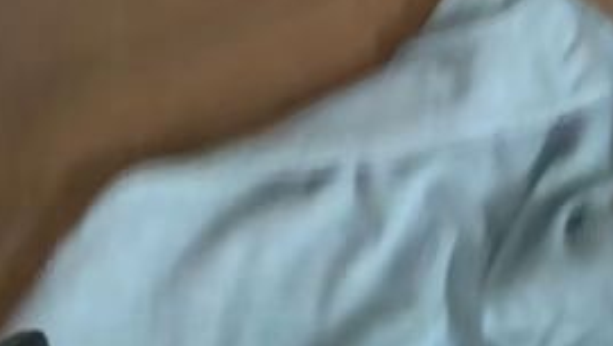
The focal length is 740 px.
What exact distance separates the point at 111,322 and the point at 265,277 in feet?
0.17

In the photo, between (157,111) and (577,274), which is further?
(157,111)

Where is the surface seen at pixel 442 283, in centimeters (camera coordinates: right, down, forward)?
(4.6, 3.7, 24.8)

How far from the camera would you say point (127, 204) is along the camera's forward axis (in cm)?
25.7

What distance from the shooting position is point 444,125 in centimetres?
24.0

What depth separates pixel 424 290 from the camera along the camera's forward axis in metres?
0.25

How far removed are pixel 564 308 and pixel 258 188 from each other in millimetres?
111

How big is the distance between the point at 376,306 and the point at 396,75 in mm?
77

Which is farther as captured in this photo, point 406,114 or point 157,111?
point 157,111

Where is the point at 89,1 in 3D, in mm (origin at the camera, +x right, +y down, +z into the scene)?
(-77, -62, 275)

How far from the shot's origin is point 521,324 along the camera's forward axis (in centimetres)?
24.4

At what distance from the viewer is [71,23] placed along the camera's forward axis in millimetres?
274

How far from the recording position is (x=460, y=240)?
250 millimetres

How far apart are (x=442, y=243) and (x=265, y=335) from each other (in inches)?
2.58

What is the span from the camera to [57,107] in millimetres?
269

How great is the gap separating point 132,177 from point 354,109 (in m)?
0.08

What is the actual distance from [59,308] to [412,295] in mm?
114

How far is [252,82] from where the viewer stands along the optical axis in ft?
0.87

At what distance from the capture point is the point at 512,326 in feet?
0.80

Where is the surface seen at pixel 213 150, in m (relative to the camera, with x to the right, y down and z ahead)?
(-0.031, -0.008, 0.259)
